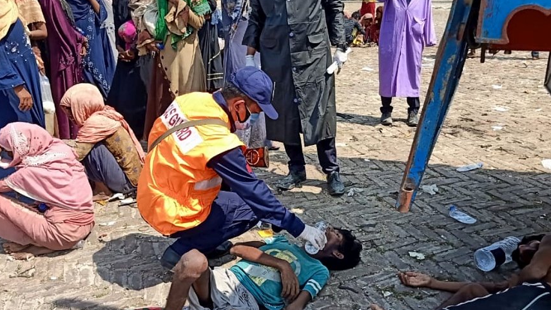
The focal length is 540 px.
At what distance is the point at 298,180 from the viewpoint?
4790mm

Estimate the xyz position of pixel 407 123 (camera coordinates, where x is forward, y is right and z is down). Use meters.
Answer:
(6.57, 1.59, -0.38)

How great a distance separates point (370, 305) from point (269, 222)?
751 millimetres

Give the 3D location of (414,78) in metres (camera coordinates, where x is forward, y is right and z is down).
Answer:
(6.32, 1.61, -0.89)

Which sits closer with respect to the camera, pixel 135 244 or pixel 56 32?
pixel 135 244

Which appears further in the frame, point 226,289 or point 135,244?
point 135,244

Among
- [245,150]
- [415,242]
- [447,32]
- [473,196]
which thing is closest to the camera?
[447,32]

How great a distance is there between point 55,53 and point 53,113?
0.84 m

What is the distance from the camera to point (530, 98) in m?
7.46

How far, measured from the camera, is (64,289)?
10.9 ft

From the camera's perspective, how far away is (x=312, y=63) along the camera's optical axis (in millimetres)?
4337

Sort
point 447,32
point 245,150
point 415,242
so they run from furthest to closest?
1. point 245,150
2. point 415,242
3. point 447,32

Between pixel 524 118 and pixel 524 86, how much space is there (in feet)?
6.38

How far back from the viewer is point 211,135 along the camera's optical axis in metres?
2.86

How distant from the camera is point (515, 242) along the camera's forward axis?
11.2ft

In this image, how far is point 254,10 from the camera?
4500 millimetres

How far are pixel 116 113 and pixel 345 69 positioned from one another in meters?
6.64

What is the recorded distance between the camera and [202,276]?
9.00ft

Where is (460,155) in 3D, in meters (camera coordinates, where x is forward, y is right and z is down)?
(5.39, 1.83, 0.01)

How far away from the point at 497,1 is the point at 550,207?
8.10 ft

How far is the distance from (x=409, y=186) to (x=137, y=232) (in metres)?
2.11

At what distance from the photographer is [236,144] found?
285 centimetres

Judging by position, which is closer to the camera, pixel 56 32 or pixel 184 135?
pixel 184 135
